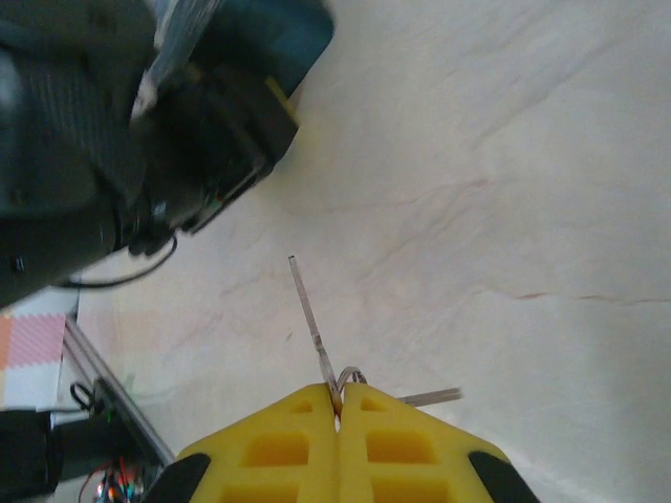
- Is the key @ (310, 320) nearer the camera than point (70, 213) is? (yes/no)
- no
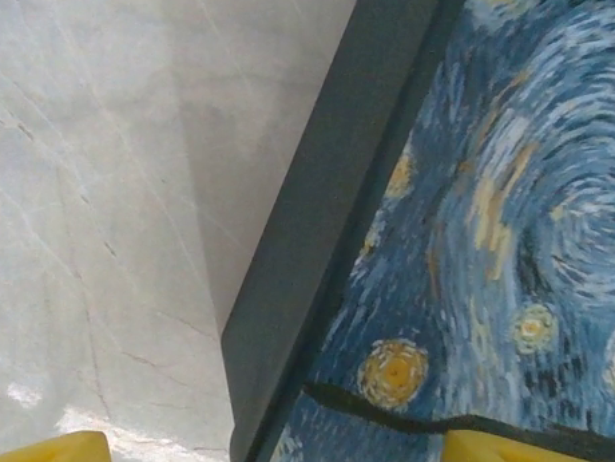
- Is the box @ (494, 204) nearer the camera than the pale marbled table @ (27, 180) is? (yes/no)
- yes
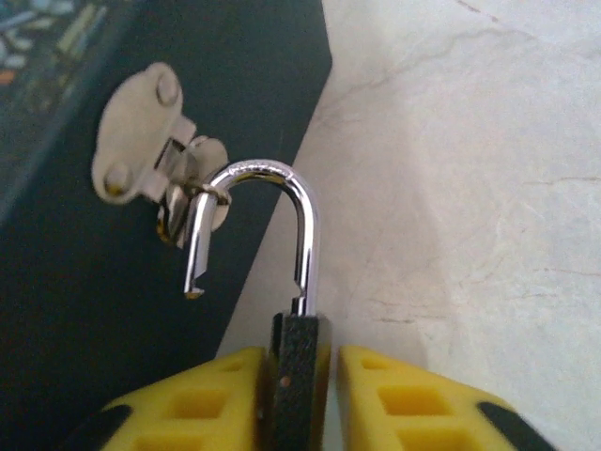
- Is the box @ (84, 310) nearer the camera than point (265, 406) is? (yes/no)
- yes
